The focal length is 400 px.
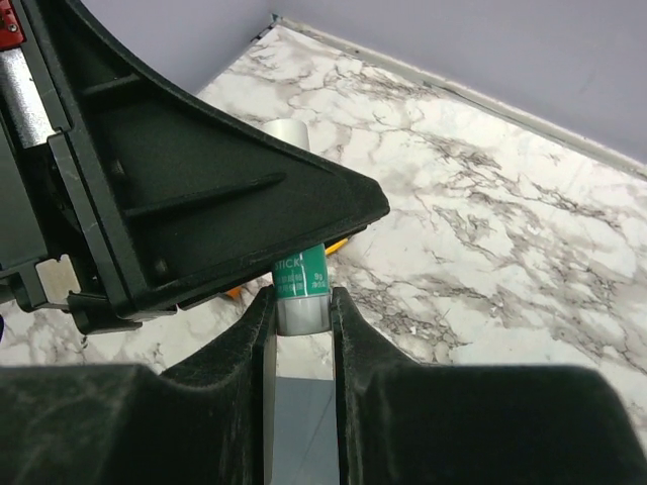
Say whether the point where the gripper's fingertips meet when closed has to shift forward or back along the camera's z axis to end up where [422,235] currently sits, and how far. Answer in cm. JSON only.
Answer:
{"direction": "forward", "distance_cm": 30.9}

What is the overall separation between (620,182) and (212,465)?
550 mm

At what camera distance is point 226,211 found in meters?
0.12

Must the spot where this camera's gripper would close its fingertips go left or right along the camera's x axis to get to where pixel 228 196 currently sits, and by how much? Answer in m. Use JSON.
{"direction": "left", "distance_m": 0.023}

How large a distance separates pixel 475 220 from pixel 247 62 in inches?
17.22

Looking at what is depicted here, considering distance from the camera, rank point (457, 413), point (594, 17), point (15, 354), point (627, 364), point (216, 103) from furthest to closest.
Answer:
point (216, 103), point (15, 354), point (594, 17), point (627, 364), point (457, 413)

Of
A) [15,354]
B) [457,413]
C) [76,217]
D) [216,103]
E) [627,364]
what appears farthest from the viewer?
[216,103]

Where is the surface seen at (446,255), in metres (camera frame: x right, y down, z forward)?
(0.134, 0.011, 0.444)

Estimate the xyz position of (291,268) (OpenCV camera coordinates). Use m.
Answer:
(-0.011, 0.007, 0.130)

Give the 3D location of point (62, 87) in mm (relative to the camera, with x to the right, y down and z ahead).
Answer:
(-68, -41, 101)

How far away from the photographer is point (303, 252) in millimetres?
131

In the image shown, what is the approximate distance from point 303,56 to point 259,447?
24.93 inches

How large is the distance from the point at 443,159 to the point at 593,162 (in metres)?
0.18

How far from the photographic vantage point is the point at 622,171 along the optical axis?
46.7 centimetres

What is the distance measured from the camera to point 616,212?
0.44 meters

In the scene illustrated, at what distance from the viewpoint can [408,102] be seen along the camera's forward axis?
55.4cm

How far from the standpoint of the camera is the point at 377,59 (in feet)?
1.98

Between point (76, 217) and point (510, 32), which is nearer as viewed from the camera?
point (76, 217)

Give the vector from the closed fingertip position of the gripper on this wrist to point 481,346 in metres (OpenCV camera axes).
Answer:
(0.162, 0.082, 0.247)

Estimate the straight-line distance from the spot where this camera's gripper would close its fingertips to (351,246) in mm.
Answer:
317

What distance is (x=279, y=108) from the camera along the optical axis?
0.58 meters

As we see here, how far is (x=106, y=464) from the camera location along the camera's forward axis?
37 millimetres

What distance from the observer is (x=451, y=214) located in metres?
0.47

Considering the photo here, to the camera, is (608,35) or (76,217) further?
(608,35)

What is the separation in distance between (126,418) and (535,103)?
0.59 meters

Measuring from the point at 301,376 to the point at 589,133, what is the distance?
46.0 centimetres

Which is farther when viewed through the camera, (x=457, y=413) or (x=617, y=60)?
(x=617, y=60)
